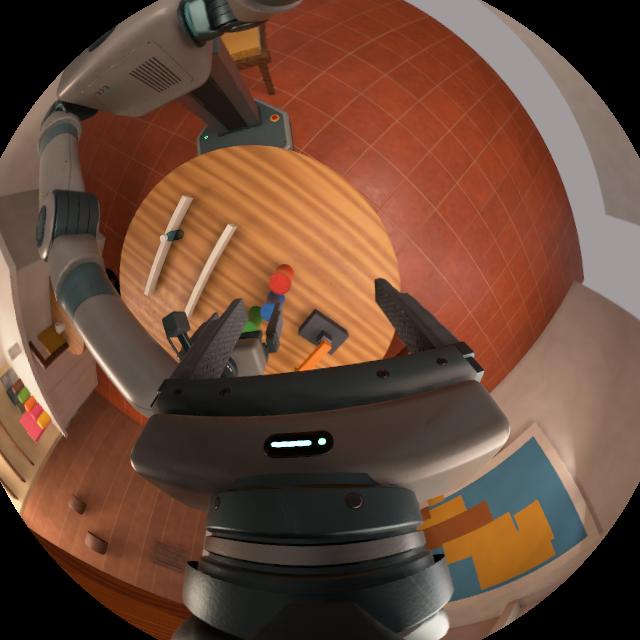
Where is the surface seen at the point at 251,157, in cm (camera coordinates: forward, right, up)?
(50.6, -20.9, 49.6)

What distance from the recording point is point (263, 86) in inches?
31.92

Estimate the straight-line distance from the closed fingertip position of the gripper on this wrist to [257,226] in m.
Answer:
0.519

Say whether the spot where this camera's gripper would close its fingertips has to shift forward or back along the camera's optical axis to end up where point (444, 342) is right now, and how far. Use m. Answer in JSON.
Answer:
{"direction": "back", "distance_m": 0.110}

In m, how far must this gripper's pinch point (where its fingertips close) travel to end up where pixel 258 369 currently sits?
0.128

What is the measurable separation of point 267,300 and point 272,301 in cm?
2.2

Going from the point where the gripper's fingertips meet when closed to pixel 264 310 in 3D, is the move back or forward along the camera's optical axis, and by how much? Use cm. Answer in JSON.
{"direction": "forward", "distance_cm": 40.7}

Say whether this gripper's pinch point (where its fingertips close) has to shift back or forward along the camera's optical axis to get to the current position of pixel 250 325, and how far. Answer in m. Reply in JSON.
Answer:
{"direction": "forward", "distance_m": 0.424}

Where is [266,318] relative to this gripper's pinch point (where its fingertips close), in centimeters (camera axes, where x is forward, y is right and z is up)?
(41.9, -14.8, -1.6)

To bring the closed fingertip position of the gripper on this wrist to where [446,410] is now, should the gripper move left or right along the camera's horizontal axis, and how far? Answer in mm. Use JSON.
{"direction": "right", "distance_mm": 47}

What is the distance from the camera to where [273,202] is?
58.0cm

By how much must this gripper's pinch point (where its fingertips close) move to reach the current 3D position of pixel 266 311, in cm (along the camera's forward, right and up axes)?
(40.9, -14.5, 0.4)

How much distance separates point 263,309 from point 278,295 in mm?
82

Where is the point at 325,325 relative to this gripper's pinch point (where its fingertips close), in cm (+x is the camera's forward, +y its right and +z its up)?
(52.0, 2.9, -3.9)

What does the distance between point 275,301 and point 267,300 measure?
0.087ft

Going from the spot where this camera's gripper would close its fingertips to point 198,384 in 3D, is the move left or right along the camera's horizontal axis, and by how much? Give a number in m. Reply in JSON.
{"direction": "left", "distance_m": 0.040}

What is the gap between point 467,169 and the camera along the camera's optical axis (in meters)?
1.110

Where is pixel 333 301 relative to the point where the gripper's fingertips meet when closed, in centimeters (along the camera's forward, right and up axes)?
(53.1, 5.7, 4.3)

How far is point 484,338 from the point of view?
72.16 inches

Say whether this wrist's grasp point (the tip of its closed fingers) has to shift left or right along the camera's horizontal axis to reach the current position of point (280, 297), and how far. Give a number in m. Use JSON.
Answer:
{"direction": "left", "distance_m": 0.114}
